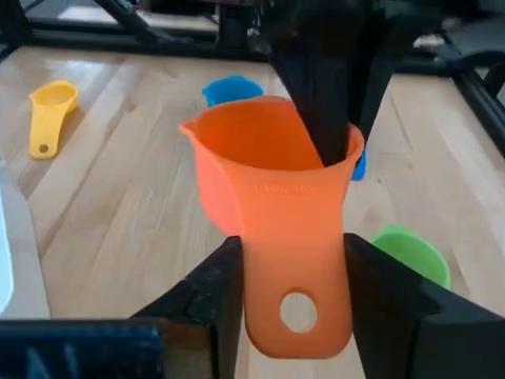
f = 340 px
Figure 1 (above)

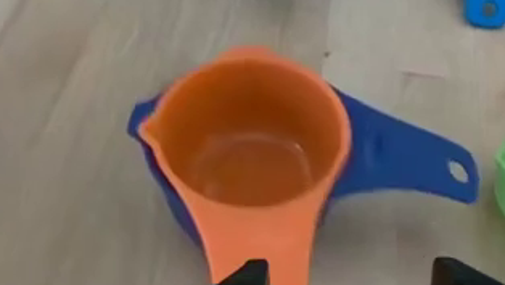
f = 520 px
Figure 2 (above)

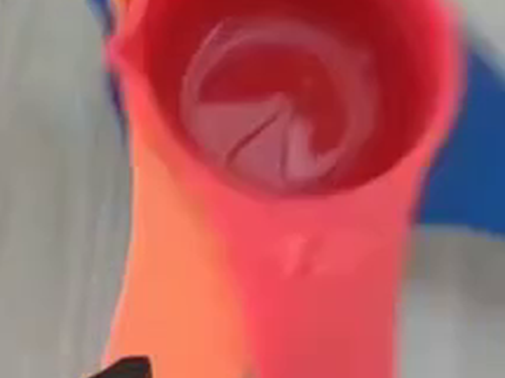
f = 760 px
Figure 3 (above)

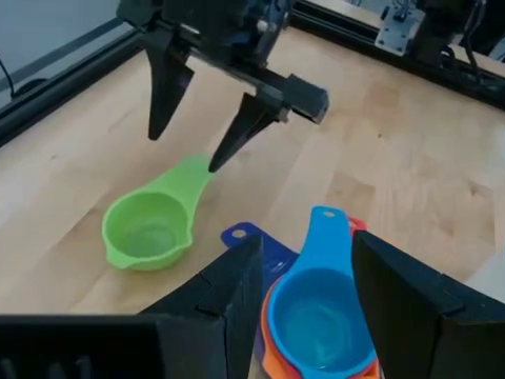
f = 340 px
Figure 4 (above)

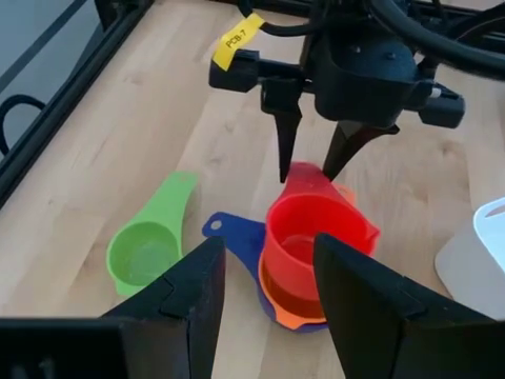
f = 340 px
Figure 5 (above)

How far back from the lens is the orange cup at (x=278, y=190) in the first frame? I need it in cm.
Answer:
11.6 cm, roughly.
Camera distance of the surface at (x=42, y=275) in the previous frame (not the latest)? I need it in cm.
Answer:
26.5 cm.
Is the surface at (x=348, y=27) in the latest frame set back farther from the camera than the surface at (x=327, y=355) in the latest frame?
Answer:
no
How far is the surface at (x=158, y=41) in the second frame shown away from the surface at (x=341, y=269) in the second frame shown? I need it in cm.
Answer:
Estimated: 17.7 cm.
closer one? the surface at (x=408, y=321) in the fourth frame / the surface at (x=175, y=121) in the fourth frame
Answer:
The surface at (x=408, y=321) in the fourth frame, I think.
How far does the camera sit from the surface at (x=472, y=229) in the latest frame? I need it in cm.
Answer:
About 28.0 cm from the camera.
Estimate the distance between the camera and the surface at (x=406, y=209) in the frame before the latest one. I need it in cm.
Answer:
35.7 cm or so.
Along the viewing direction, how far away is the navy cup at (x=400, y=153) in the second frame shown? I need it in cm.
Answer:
Close to 21.8 cm.
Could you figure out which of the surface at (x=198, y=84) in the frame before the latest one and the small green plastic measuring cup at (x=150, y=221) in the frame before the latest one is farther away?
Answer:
I think the surface at (x=198, y=84) in the frame before the latest one.
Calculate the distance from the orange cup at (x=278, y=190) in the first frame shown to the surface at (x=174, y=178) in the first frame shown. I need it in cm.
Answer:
It comes to 27.3 cm.
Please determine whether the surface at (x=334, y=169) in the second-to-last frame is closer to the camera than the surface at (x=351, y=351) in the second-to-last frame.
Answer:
no
